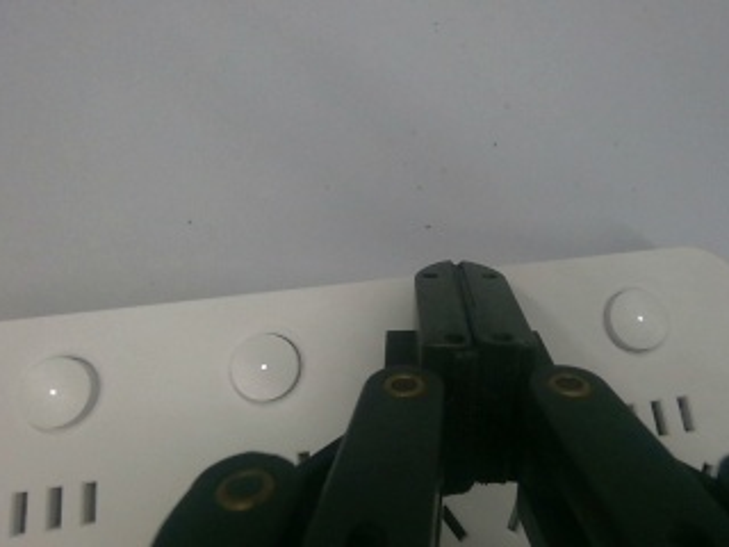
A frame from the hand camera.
Depth-wise, which is further back, the spot at pixel [326, 117] or the spot at pixel [721, 470]?
1. the spot at pixel [721, 470] 2. the spot at pixel [326, 117]

2.

Can you tell how far the spot at pixel [477, 176] is from the camera?
1. 8.6 cm 2. 15.3 cm

2.

From the camera, how far is the spot at pixel [443, 92]?
1. 16.1 cm 2. 8.8 cm

1.

Depth estimate for the spot at pixel [661, 210], please.
1. 27.6 cm 2. 15.1 cm

2.

Range to the spot at pixel [408, 404]?
1. 6.6 cm 2. 10.4 cm 3. 4.2 cm 4. 2.7 cm

1.

